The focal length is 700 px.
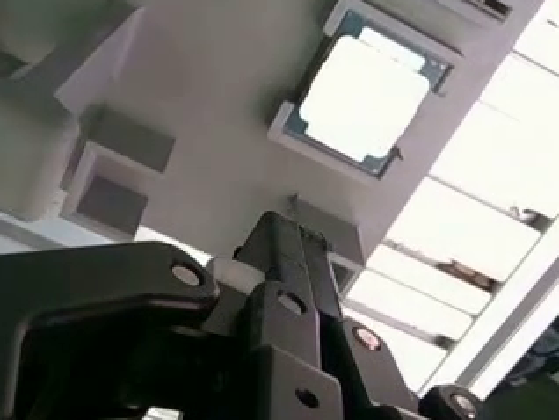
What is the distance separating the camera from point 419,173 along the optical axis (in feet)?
1.060

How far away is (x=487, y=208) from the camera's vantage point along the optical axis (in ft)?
1.106

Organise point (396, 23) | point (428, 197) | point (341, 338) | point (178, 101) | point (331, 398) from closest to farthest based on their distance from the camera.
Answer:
point (331, 398)
point (341, 338)
point (396, 23)
point (178, 101)
point (428, 197)

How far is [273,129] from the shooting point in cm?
30.0

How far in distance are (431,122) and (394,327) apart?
114mm

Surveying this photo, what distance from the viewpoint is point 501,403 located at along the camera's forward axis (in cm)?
142.8

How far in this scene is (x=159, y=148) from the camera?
0.303 metres

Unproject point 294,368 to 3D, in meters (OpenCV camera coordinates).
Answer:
(0.002, 0.022, 0.096)

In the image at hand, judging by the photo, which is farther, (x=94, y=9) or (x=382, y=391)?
(x=94, y=9)

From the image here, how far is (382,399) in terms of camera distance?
10.7 centimetres

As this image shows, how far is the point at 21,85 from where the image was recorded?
17.7 centimetres

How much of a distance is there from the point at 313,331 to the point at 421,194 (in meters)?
0.226

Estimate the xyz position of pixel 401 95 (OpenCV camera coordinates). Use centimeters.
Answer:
(4.9, -4.5, 29.2)

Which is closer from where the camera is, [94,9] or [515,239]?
[94,9]

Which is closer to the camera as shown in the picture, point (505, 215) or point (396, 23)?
point (396, 23)

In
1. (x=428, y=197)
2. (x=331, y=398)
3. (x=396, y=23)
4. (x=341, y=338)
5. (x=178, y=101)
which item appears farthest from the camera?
(x=428, y=197)

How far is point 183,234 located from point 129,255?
228 millimetres

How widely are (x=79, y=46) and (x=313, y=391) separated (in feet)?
0.542

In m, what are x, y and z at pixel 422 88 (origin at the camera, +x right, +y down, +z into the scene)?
(0.057, -0.048, 0.291)

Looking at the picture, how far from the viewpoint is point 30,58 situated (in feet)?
0.984

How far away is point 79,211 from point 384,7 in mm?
149

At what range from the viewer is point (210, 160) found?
31.9 cm

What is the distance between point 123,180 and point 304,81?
0.094 m
